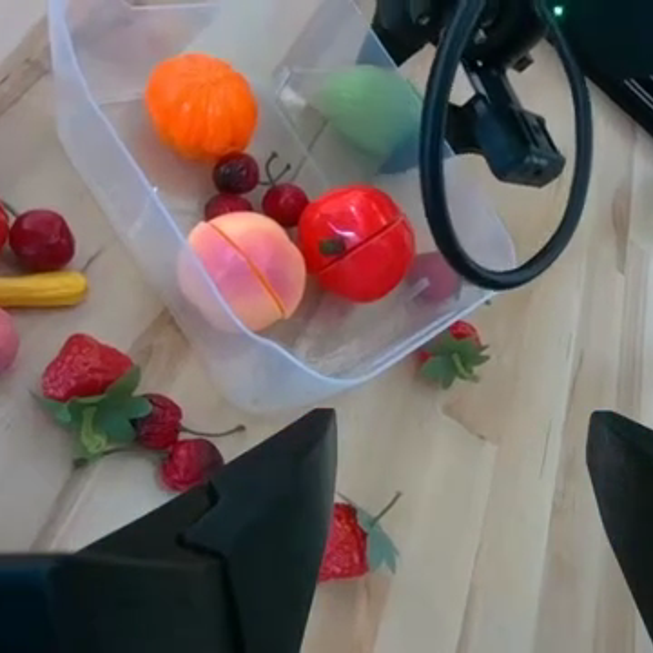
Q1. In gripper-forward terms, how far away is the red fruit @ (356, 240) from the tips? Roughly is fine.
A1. 18 centimetres

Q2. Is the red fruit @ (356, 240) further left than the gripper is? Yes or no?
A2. yes

